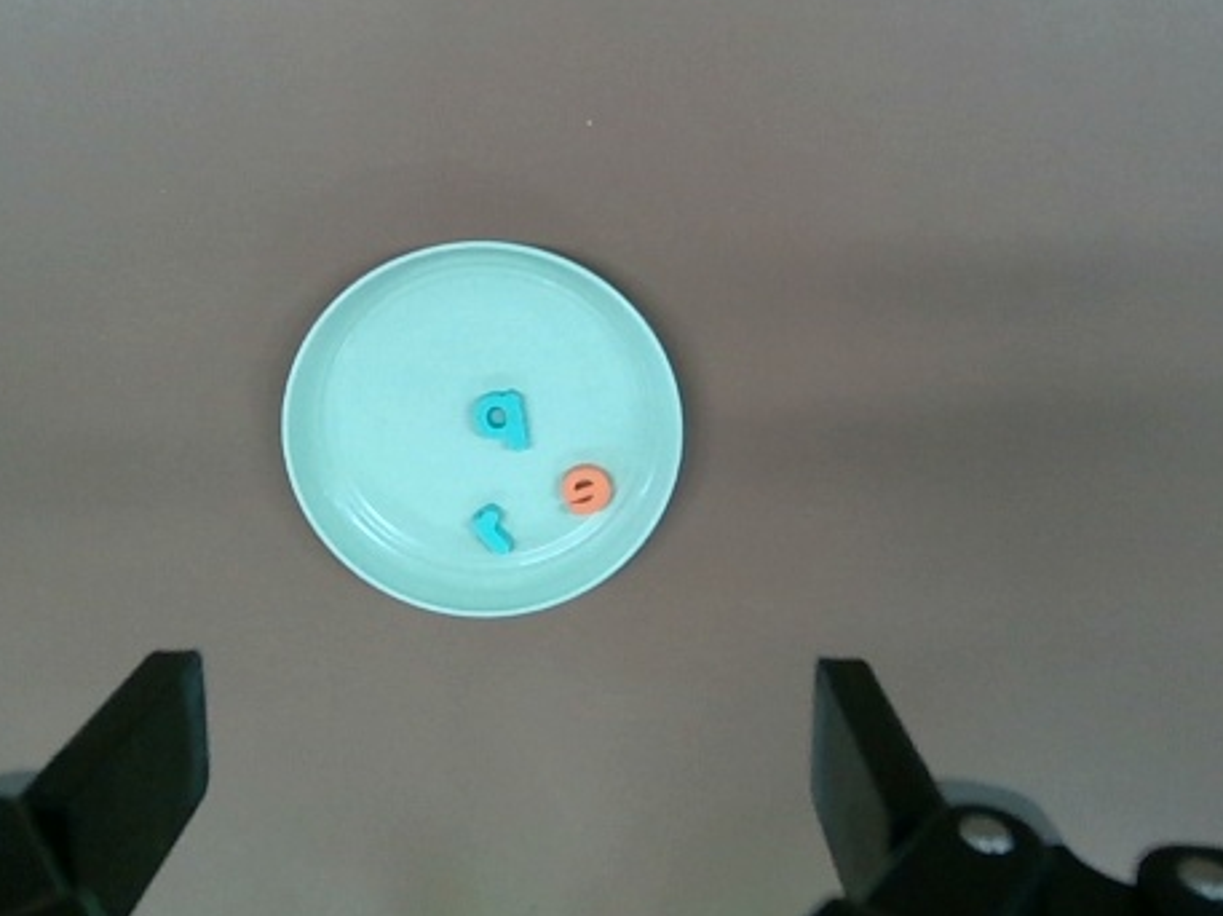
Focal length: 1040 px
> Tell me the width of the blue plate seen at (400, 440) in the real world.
~7.8 in
